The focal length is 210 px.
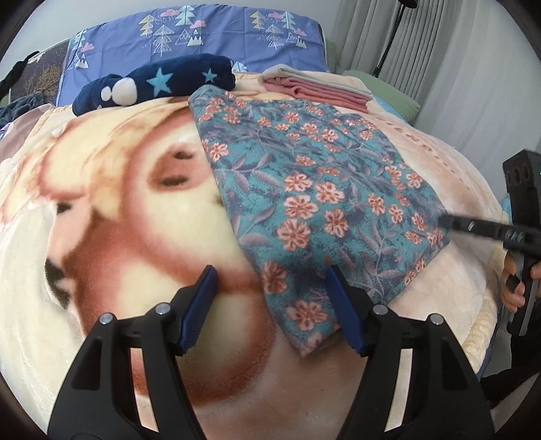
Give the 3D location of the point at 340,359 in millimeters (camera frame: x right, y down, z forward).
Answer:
(40, 82, 92)

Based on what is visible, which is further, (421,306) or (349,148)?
(349,148)

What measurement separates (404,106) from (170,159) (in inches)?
43.05

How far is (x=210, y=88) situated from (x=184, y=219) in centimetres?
19.6

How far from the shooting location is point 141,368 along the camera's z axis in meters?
0.07

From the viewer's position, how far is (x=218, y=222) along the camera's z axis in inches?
5.69

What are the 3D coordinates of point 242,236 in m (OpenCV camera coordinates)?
(-0.017, 0.012, 0.124)

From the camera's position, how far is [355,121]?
24.3cm

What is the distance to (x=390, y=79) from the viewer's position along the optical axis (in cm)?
92.9

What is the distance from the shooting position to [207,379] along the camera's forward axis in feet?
0.25

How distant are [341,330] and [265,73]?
1.951 ft

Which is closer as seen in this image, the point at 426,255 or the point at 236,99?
the point at 426,255

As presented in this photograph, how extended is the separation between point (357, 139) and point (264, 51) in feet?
3.34

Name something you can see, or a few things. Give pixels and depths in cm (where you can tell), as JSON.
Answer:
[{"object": "blue pillow", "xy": [203, 30]}, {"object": "navy star-patterned plush", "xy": [159, 84], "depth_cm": 28.4}, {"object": "plush blanket", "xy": [118, 203], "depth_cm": 13.5}, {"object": "teal floral garment", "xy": [304, 189], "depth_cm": 13.6}]

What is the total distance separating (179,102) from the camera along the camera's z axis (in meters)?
0.28

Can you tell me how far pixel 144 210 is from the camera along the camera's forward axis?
13.8 centimetres

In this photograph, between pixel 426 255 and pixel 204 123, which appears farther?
pixel 204 123

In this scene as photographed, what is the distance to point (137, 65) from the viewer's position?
0.62 metres
